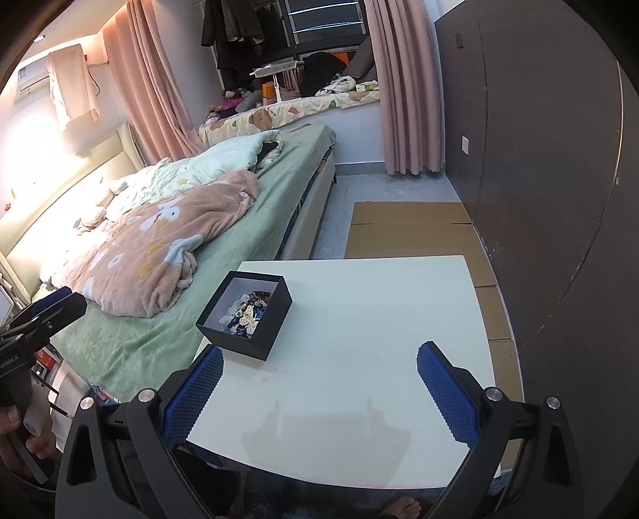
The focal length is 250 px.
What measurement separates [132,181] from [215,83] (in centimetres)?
159.7

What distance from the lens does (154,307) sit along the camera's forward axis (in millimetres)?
448

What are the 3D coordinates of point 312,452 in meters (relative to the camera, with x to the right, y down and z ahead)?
(-0.008, 0.211, 0.233)

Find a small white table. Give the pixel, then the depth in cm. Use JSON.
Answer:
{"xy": [380, 331], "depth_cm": 33.9}

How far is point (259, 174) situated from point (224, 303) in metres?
0.68

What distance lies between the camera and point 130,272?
45.5 centimetres

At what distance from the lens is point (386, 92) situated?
3.912ft

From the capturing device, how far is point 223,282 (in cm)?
39.1

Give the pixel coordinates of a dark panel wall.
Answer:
(559, 160)

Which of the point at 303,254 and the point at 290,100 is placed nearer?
the point at 303,254

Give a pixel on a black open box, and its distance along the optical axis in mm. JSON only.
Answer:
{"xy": [276, 319], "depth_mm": 363}

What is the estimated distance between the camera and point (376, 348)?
321 mm

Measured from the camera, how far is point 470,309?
1.053 feet

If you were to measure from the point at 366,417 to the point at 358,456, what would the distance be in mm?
51

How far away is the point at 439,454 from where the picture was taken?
19.8 centimetres

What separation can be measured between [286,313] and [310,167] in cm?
88.1

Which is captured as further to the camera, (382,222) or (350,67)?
(350,67)

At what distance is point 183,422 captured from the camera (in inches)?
2.56

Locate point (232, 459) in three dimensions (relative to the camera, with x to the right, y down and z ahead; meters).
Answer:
(-0.112, 0.239, 0.234)

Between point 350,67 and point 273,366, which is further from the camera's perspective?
point 350,67
